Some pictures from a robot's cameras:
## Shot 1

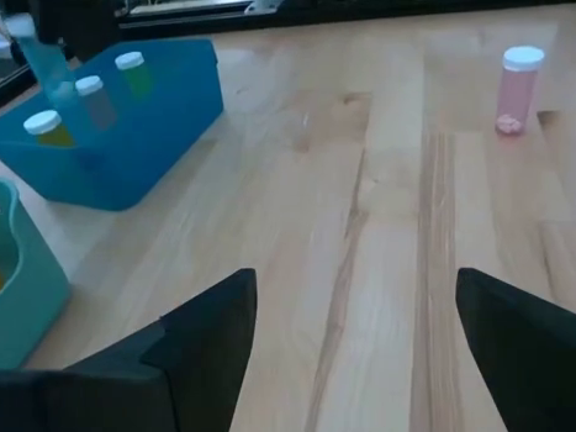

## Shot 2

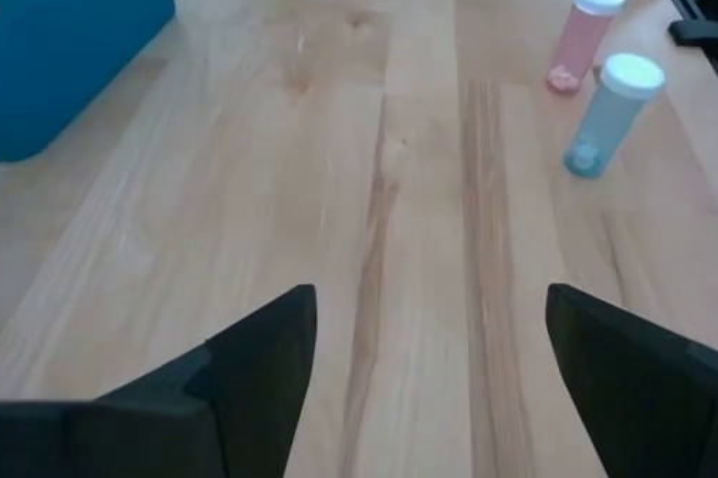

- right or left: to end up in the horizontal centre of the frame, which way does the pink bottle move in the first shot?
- left
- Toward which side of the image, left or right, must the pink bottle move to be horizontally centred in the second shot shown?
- left
